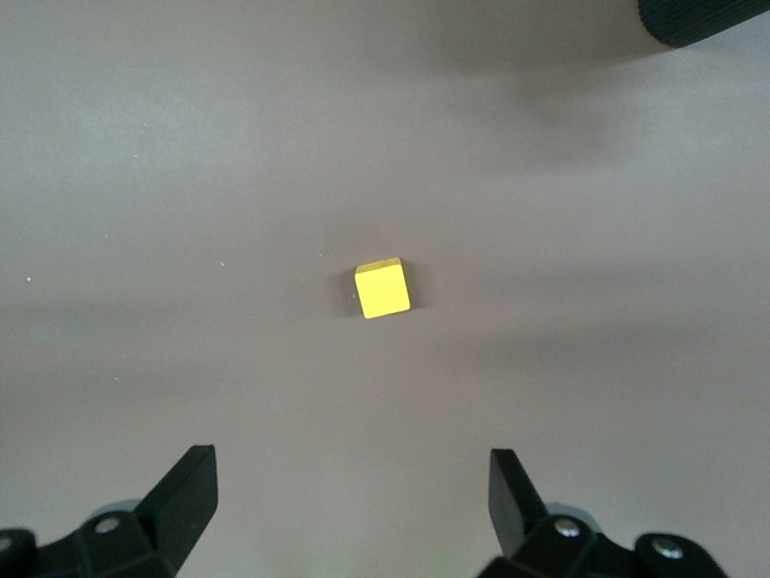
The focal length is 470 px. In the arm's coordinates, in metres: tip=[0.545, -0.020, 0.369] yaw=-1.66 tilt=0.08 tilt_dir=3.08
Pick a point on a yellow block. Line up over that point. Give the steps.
Yellow block: at (380, 282)
Spot straight below the gripper: (373, 286)
Offset right in the image ≈ 0.009 m
Offset up in the image ≈ 0.005 m
Image right, in the arm's axes = (cos(yaw), sin(yaw)) = (cos(-1.66), sin(-1.66)) = (-0.089, -0.996)
Image up, in the arm's axes = (-sin(yaw), cos(yaw)) = (0.996, -0.089)
Move = offset right * image right + offset up * image up = 0.009 * (-0.089, -0.996) + 0.005 * (0.996, -0.089) = (0.004, -0.009) m
New position = tip + move = (0.545, -0.020) + (0.004, -0.009) = (0.549, -0.029) m
Distance to move = sqrt(0.004^2 + (-0.009)^2) = 0.010 m
Lined up before moving (within 0.02 m)? 0.010 < 0.02, so yes
